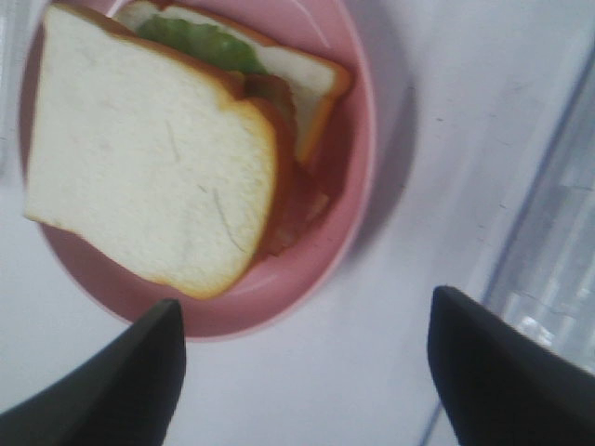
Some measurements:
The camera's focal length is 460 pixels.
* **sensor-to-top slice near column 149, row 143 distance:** 20 cm
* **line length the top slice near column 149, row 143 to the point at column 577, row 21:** 18 cm
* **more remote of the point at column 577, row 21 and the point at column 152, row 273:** the point at column 152, row 273
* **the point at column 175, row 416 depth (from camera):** 29 cm
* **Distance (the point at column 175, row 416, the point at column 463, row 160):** 23 cm
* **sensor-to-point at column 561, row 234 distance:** 19 cm
